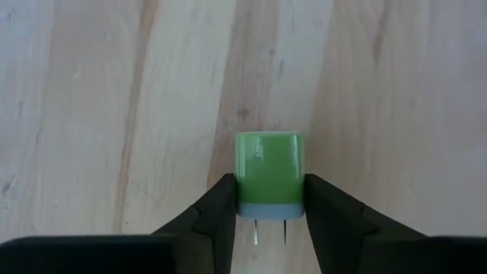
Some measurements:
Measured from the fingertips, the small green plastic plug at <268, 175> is 15 mm away.
